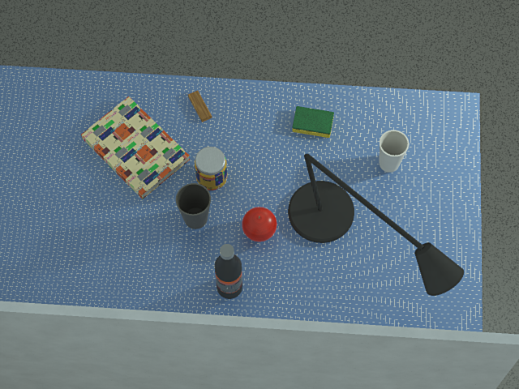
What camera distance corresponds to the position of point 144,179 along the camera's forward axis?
8.798ft

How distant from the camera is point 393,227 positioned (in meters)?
2.367

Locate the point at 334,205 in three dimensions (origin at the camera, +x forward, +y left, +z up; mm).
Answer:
(2660, -177, -26)

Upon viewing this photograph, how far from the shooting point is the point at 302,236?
263.7cm

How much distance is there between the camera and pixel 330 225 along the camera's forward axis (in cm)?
263.9

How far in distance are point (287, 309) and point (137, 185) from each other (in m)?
0.464

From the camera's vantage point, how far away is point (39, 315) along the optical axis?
7.051 feet

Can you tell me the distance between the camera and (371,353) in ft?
7.326

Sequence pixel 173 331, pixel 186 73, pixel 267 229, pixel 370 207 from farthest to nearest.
pixel 186 73, pixel 267 229, pixel 370 207, pixel 173 331

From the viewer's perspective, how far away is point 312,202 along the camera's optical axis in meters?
2.663

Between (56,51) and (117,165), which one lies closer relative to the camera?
(117,165)

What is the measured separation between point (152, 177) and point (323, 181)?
405 millimetres

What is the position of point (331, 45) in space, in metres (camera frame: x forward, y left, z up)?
(3.887, -0.247, 0.512)

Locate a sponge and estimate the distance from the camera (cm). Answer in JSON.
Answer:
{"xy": [313, 121], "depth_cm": 274.2}

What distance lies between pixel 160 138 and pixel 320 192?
0.410 metres

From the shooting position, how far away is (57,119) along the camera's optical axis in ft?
9.099

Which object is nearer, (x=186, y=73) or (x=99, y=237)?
(x=99, y=237)

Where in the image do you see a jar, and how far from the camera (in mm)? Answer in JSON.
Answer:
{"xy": [211, 168], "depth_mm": 2612}

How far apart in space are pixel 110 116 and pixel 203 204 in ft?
1.096
